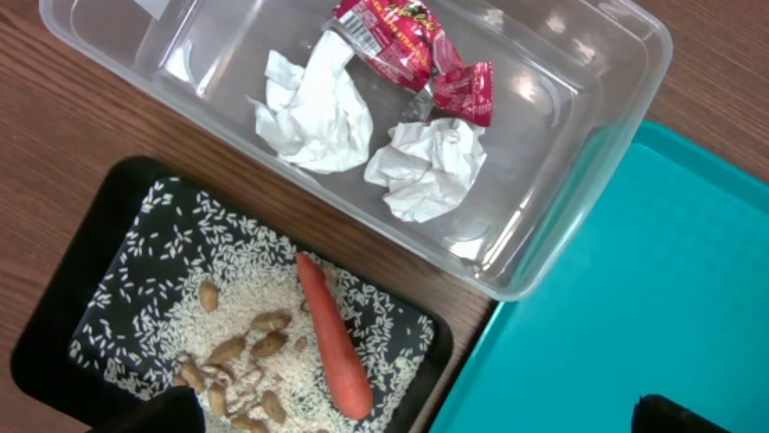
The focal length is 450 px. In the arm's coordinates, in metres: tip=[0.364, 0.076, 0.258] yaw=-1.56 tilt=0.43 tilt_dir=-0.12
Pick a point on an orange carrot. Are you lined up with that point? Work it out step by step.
Orange carrot: pixel (348, 378)
Where the gripper would land: (398, 285)
Error right in the picture ≈ -0.036 m
Error up in the picture ≈ -0.065 m
Picture right, in the arm's axes = (cos(yaw), sin(yaw)) = (cos(-1.56), sin(-1.56)) = (0.011, -1.000)
Picture up, in the arm's axes = (-sin(yaw), cos(yaw)) = (1.000, 0.011)
Move = error right × picture right + error up × picture up = -0.036 × (0.011, -1.000) + (-0.065) × (1.000, 0.011) = (-0.065, 0.035) m
Goal = tip + move = (0.364, 0.076) + (-0.065, 0.035) = (0.299, 0.111) m
Length of the move = √((-0.065)² + 0.035²) = 0.074 m
Lined up (within 0.02 m)? 0.074 ≥ 0.02, so no
